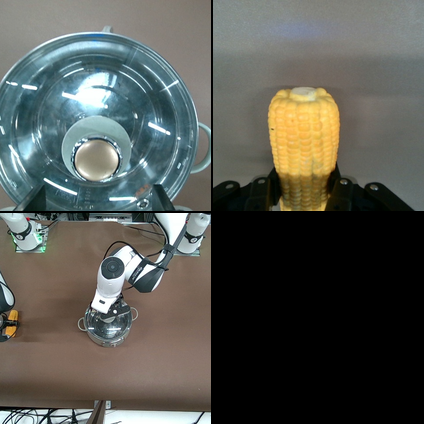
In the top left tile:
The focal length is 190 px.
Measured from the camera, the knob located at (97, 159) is 166 millimeters away.
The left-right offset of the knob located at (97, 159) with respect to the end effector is 2 millimeters left.
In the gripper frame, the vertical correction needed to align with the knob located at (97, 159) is 26 millimeters up.
